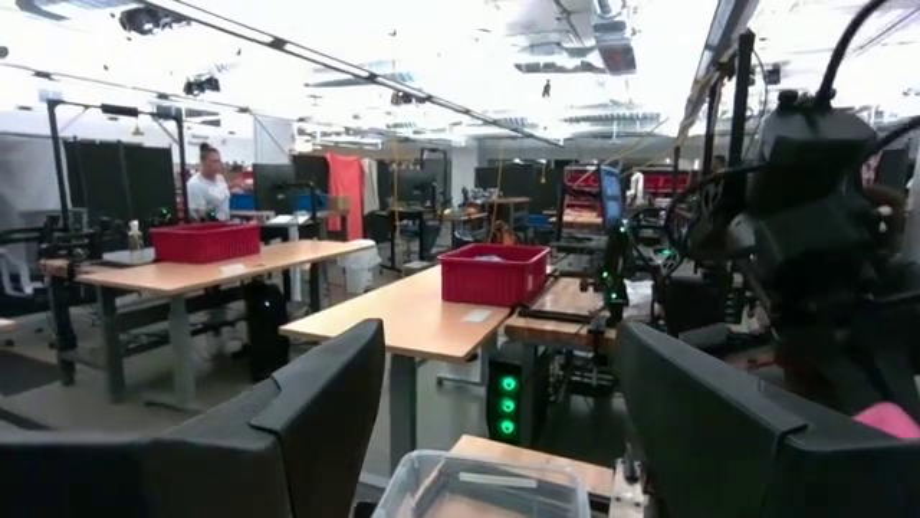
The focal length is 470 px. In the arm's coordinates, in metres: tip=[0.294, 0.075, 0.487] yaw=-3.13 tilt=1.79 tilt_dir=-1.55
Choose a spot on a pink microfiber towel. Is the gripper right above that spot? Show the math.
Pink microfiber towel: at (883, 416)
Spot straight below the gripper: below the image
Offset right in the image ≈ 0.204 m
Offset up in the image ≈ 0.120 m
Image right, in the arm's axes = (cos(yaw), sin(yaw)) = (cos(-3.13), sin(-3.13)) = (-1.000, -0.012)
Image up, in the arm's axes = (-sin(yaw), cos(yaw)) = (0.012, -1.000)
Move = offset right × image right + offset up × image up = 0.204 × (-1.000, -0.012) + 0.120 × (0.012, -1.000) = (-0.203, -0.122) m
Target = tip + move = (0.294, 0.075) + (-0.203, -0.122) = (0.091, -0.047) m
Length of the move = √((-0.203)² + (-0.122)²) = 0.237 m
Lined up (within 0.02 m)? 0.237 ≥ 0.02, so no
